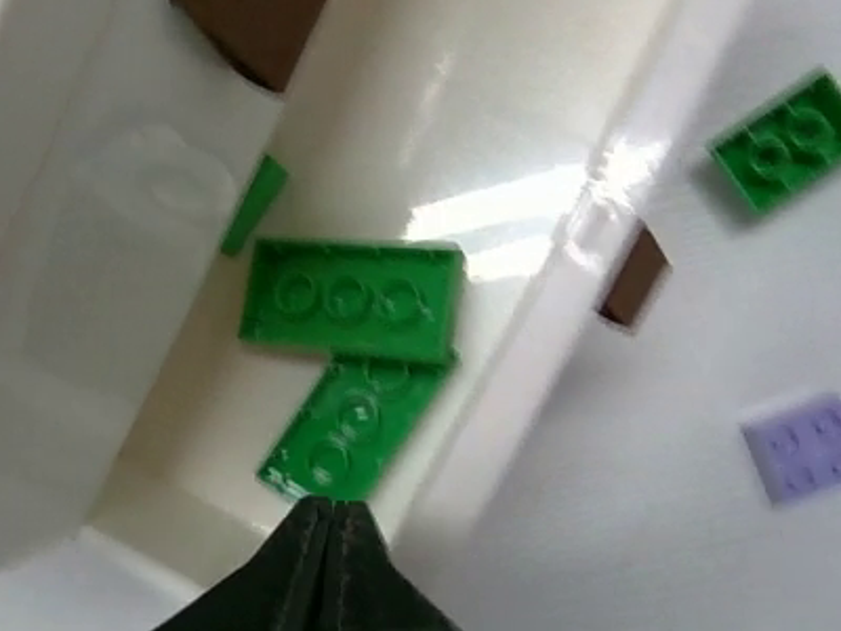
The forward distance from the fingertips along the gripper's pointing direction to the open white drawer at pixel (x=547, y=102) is 14.8 centimetres.
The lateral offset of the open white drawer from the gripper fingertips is 5.9 centimetres right.
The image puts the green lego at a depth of 24.1 centimetres.
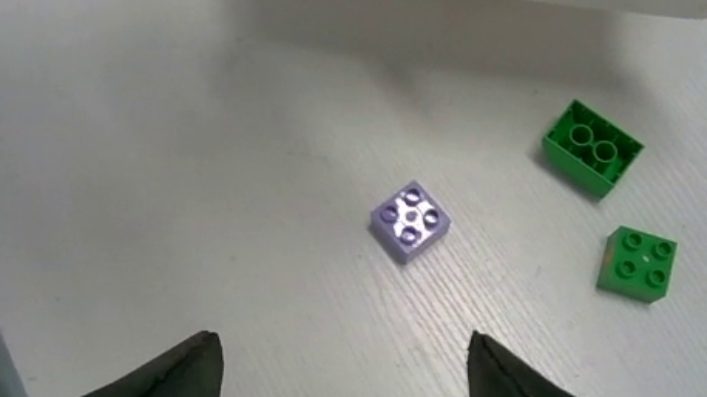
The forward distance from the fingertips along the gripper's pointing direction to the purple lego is 15.1 centimetres.
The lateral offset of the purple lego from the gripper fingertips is 2.8 centimetres right.
